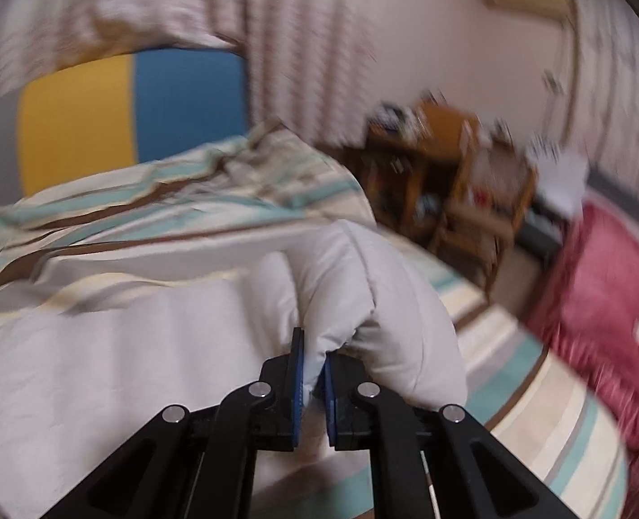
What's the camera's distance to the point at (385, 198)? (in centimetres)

147.0cm.

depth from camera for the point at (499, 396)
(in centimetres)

17.5cm.

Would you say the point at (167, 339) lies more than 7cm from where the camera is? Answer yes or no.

Yes.

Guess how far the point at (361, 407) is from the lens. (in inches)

2.7in.

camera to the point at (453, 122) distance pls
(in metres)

1.396m.

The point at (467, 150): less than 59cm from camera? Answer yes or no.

No.

